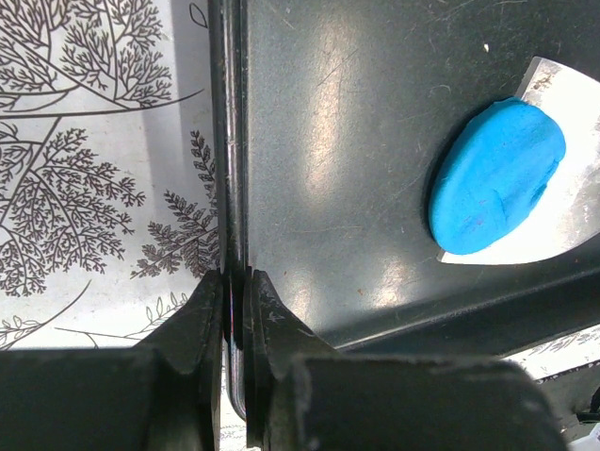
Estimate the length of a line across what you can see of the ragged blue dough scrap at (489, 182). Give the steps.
Physical span: about 6.6 cm
Edges: (450, 252), (533, 106)
Apparent span = sqrt((533 - 450)^2 + (252 - 106)^2) = 168 px
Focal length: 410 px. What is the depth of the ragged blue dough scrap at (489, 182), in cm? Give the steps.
Distance = focal length * physical span / apparent span = 410 * 6.6 / 168 = 16.1 cm
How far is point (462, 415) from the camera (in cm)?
3.0
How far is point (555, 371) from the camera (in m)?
0.31
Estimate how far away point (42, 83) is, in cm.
10.4
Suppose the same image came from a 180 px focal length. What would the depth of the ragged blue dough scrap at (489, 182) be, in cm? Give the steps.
Distance = focal length * physical span / apparent span = 180 * 6.6 / 168 = 7.1 cm
